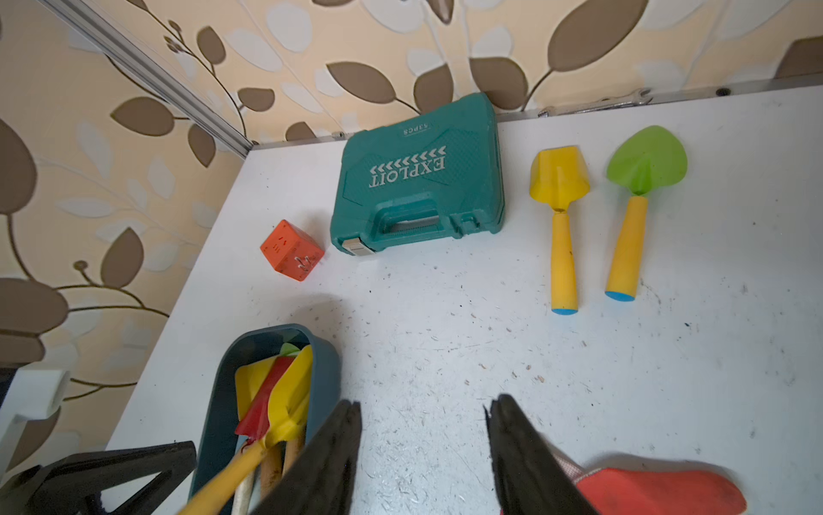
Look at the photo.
Prompt: how far r the fingers from the yellow shovel at (558, 167)
A rough figure will do.
Response: 34 cm

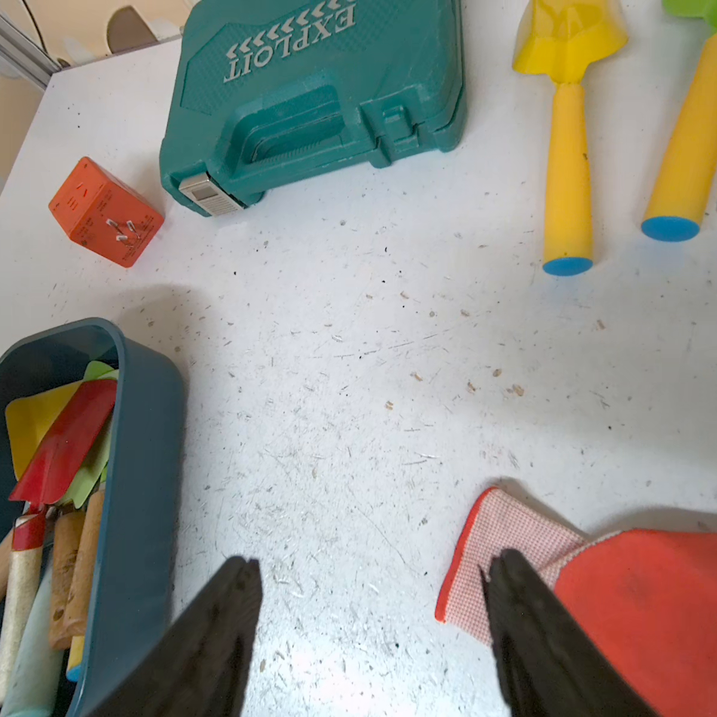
Prompt: how far r the fingers from the wooden handle at (70, 524)
A rough figure will do.
Response: 29 cm

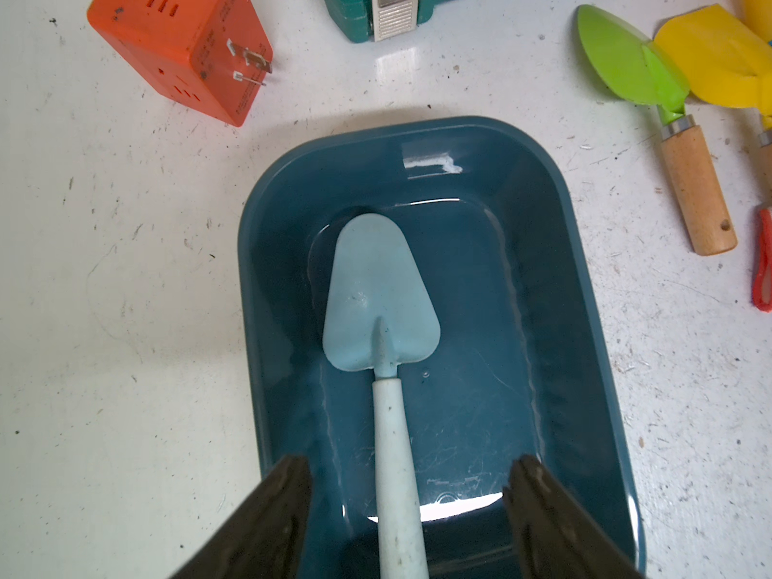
Prompt: how far r the fingers from the yellow shovel
A rough figure will do.
Response: 32 cm

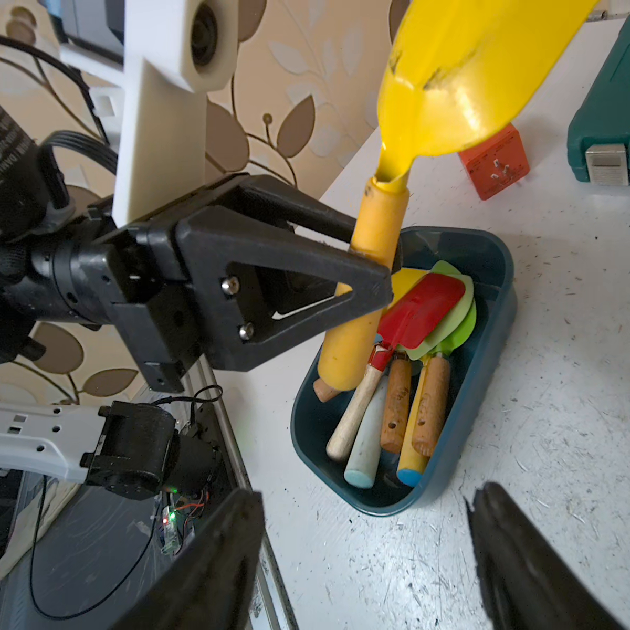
Prompt: how far r the fingers from the yellow shovel at (474, 53)
A rough figure will do.
Response: 12 cm

